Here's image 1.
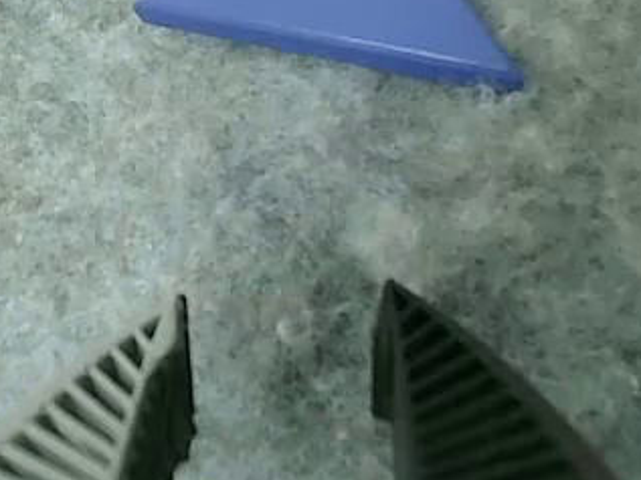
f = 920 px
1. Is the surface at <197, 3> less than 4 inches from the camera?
No
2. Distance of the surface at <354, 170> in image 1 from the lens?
6.4 inches
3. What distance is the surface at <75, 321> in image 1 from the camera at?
6.4 inches
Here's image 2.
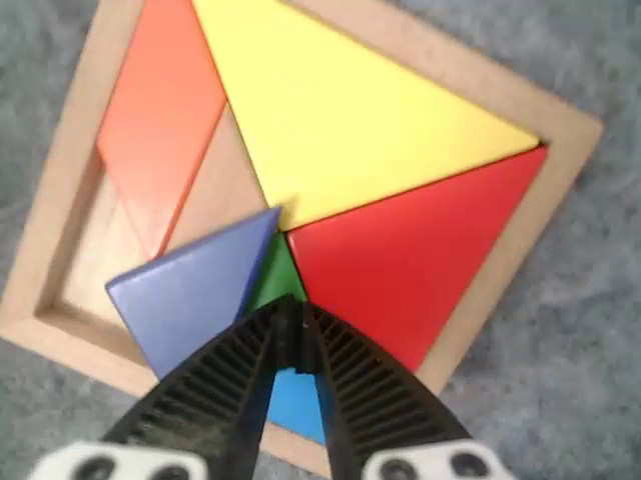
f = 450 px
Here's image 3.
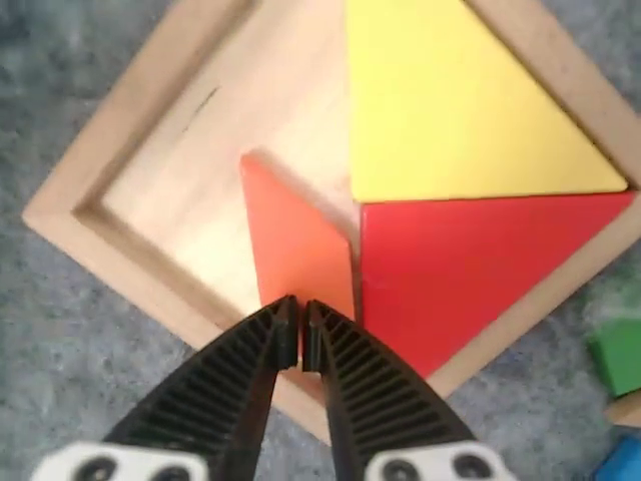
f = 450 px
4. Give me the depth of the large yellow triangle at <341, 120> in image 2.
4.4 inches
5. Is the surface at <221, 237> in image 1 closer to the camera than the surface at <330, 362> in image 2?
No
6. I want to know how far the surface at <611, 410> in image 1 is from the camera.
6.0 inches
